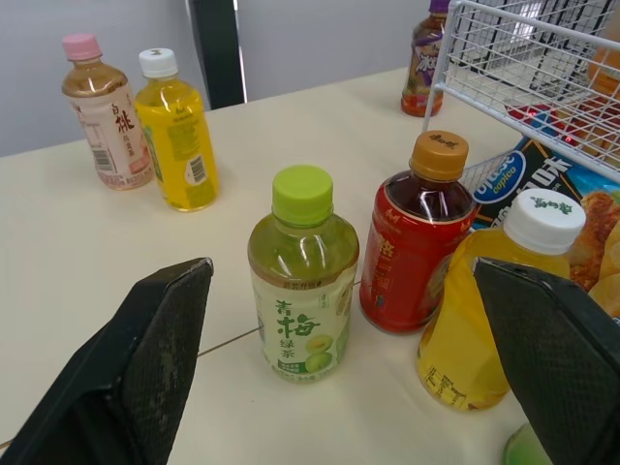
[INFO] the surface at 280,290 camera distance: 20.2 cm
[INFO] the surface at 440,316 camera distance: 22.9 cm
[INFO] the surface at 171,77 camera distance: 33.1 cm
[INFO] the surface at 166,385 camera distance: 7.0 cm
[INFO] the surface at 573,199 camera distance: 27.4 cm
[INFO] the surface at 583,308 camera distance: 6.8 cm
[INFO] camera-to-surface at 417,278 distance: 25.1 cm
